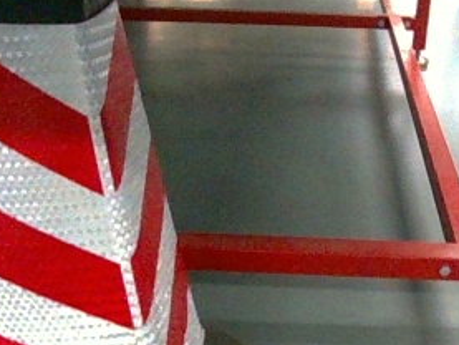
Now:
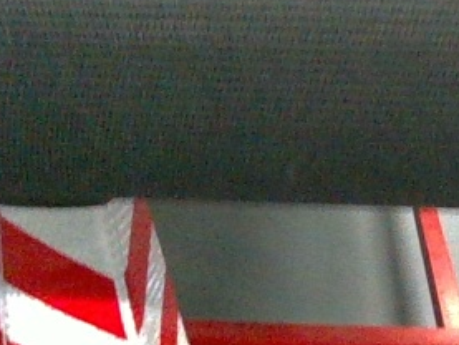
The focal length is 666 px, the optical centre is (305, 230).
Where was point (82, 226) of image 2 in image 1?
[52, 50]
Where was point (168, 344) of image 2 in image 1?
[151, 218]
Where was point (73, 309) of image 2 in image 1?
[40, 153]
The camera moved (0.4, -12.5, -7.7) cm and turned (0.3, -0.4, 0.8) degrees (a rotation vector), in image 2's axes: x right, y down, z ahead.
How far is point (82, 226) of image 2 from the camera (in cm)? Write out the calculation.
Match in image 1: (52, 50)
Lens distortion: small
Without the rotation = (52, 50) rotated by (-0.3, 0.4, -0.8) degrees = (55, 58)
Disparity in y = 58 − 226 = -168 px
Pixels from centre = 58 − 230 = -172 px
Depth = (focal length × move down − pixels from centre × move ahead) / disparity = (666 × (-12.5) − (-172) × (-7.7)) / (-168) = (-8325 − 1324.4) / (-168) = -9649.4 / (-168) = 57.4 cm
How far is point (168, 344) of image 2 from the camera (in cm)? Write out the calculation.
Match in image 1: (151, 218)
Lens distortion: small
Without the rotation = (151, 218) rotated by (-0.3, 0.4, -0.8) degrees = (156, 224)
Disparity in y = 224 − 344 = -120 px
Pixels from centre = 224 − 230 = -6 px
Depth = (focal length × move down − pixels from centre × move ahead) / disparity = (666 × (-12.5) − (-6) × (-7.7)) / (-120) = (-8325 − 46.2) / (-120) = -8371.2 / (-120) = 69.8 cm
